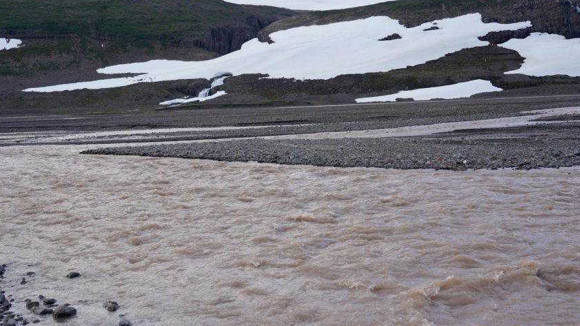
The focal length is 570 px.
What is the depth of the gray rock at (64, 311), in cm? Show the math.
Opposite edges: (52, 312), (76, 310)
Physical span ≈ 27.4 cm
Apparent span = √((76 - 52)² + (312 - 310)²) = 24 px
Depth = focal length · physical span / apparent span = 570 · 27.4 / 24 = 650.8 cm
